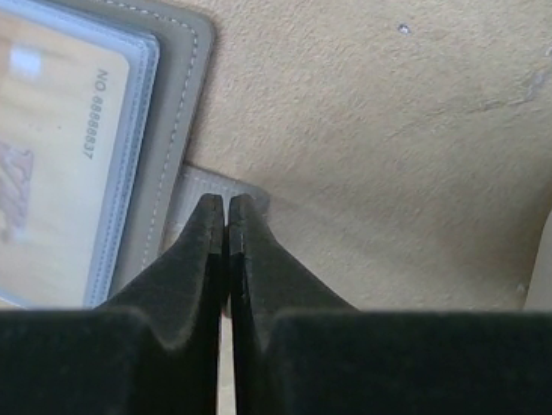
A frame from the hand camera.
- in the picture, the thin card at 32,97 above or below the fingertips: above
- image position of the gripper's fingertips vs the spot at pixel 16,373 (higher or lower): higher
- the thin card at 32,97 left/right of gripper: left
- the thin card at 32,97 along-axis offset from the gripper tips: 0.9 inches
